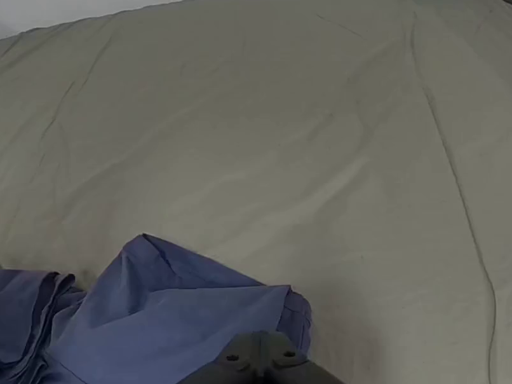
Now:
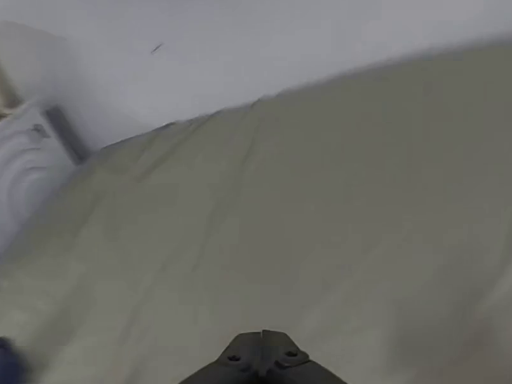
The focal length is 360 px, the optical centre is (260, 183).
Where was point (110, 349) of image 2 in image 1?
out of view
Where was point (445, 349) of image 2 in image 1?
[246, 175]
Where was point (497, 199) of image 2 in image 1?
[305, 88]
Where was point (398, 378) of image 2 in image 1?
[207, 193]
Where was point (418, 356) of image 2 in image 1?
[224, 179]
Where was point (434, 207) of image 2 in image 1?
[252, 89]
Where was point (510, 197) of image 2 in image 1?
[316, 87]
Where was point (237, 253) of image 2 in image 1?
[85, 117]
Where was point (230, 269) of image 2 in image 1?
[78, 128]
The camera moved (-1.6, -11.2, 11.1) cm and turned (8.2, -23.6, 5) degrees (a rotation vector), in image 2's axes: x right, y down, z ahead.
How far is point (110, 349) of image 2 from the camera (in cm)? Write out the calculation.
Same point in image 1: out of view, so can't triangulate
Depth ≈ 45.0 cm
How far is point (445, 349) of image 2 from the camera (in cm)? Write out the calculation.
Same point in image 1: (246, 175)
Lens distortion: too large to triangulate
Depth ≈ 28.8 cm
